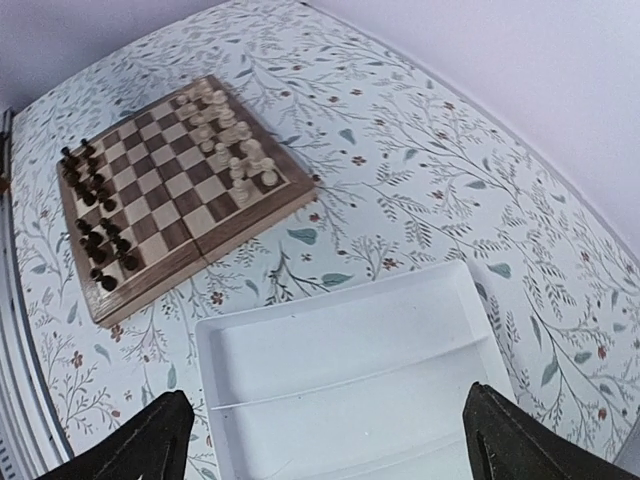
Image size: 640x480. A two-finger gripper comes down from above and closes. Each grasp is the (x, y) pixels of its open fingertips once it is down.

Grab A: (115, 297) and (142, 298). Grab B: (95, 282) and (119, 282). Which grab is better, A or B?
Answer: B

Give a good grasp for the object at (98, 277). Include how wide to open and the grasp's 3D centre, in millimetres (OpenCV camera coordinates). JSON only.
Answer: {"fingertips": [[87, 281], [128, 283]], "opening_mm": 56, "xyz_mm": [-224, 47, 306]}

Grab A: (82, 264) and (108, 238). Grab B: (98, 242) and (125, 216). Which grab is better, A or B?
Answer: A

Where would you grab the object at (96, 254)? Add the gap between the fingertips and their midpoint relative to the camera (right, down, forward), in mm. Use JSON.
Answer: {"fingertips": [[93, 265], [100, 244]], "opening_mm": 26, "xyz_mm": [-248, 19, 319]}

